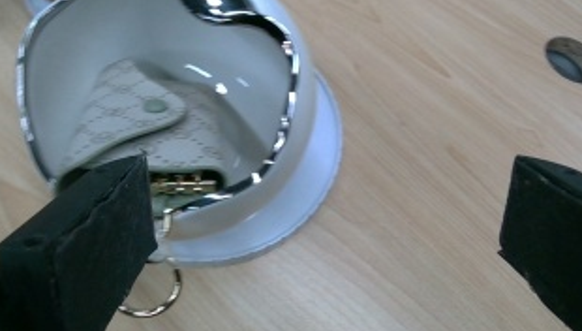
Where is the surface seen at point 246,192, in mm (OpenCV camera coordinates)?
(-17, 10, 161)

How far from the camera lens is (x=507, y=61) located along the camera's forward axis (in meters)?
0.325

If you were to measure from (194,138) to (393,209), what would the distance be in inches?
5.59

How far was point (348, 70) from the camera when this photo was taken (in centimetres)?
30.1

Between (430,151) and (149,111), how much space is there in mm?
190

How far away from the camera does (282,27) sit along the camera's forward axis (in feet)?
0.536

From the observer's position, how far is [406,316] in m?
0.235

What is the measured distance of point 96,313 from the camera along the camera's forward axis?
71 millimetres

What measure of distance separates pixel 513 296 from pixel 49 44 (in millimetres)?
290

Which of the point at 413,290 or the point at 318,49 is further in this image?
the point at 318,49

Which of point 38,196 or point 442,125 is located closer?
point 38,196

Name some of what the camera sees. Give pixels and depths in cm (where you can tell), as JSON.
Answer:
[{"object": "patterned pouch", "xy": [141, 123], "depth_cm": 17.0}, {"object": "metal ring", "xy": [149, 296]}]

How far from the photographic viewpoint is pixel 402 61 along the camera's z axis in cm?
31.2

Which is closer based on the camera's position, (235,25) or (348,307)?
(235,25)

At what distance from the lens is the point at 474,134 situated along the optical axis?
0.292 meters

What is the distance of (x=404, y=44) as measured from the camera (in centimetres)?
31.9

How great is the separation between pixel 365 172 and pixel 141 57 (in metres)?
0.155

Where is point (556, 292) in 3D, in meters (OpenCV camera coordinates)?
(0.051, 0.024, 0.079)
